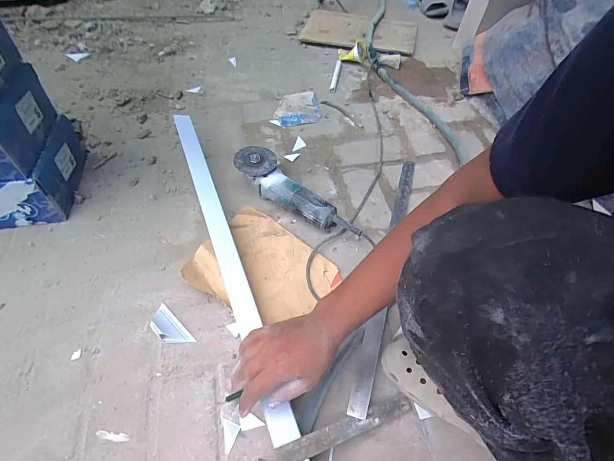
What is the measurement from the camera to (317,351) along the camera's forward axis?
44.5cm

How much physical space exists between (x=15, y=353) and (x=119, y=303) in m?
0.184

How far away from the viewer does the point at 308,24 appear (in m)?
1.316

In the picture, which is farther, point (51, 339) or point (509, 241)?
point (51, 339)

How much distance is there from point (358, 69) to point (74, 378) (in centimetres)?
110.8

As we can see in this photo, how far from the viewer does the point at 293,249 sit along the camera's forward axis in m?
0.729

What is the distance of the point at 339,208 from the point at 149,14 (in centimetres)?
120.0

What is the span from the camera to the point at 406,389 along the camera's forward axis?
567 mm

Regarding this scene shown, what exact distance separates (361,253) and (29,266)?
0.701 meters

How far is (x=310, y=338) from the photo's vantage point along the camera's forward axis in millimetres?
455

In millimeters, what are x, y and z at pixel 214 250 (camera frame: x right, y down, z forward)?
(-190, 42, 716)

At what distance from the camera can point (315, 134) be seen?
3.148ft

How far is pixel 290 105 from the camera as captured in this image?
40.17 inches

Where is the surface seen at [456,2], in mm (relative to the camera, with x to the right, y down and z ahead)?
(605, -922, 1413)

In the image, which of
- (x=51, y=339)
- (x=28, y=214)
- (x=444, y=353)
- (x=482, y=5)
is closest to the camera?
(x=444, y=353)

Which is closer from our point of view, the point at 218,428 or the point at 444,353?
the point at 444,353

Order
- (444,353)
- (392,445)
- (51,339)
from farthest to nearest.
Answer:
(51,339), (392,445), (444,353)

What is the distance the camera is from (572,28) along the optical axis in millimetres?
767

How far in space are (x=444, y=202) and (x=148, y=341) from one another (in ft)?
1.815

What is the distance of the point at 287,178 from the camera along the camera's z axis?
30.89 inches

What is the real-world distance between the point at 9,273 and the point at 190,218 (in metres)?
0.379

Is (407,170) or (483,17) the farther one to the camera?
(483,17)

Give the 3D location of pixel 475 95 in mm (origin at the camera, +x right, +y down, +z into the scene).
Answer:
(501, -402, 1039)
